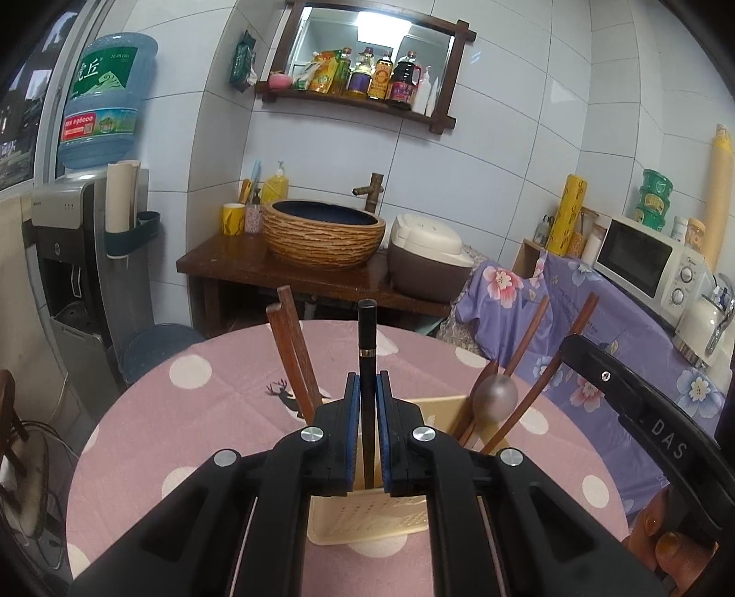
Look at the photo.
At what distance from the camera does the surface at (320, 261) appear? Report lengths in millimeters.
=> 740 millimeters
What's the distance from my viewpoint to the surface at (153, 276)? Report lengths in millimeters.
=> 726 millimeters
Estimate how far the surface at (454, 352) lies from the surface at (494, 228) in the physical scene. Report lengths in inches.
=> 32.9 inches
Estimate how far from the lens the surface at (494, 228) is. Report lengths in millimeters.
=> 1139 millimeters
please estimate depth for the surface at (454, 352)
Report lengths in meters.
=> 0.553 meters
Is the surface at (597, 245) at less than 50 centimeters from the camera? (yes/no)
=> No
